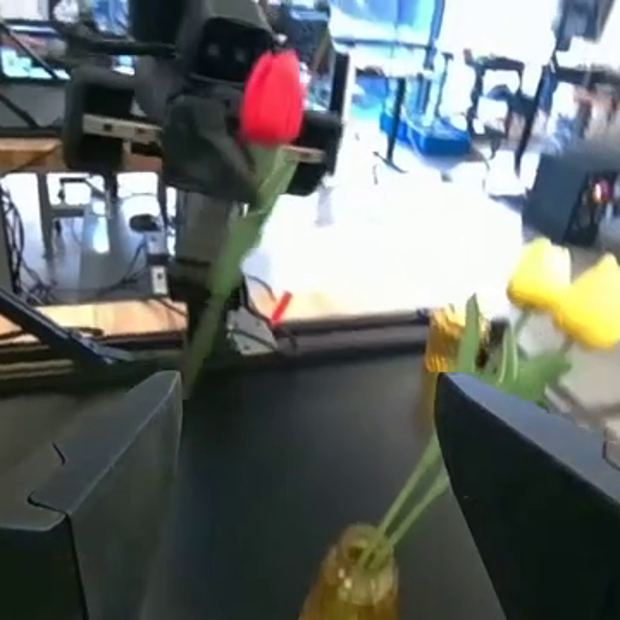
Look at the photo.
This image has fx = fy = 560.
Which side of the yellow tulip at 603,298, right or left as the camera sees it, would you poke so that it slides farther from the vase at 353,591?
left

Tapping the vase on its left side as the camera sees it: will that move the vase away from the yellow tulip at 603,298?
no

